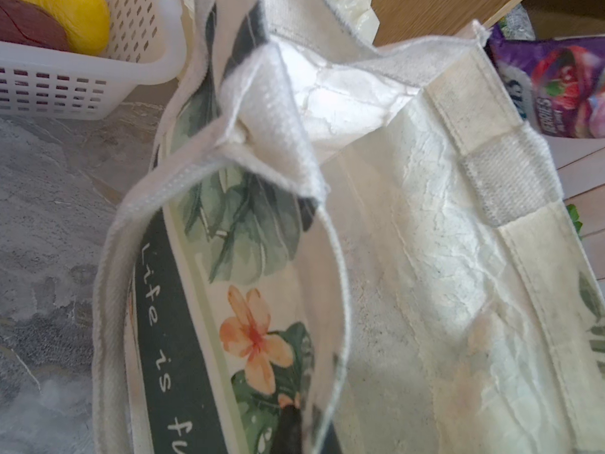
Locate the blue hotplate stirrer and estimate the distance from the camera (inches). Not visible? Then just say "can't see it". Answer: can't see it
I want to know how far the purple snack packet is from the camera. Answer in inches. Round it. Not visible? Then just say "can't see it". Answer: Somewhere near 10 inches.
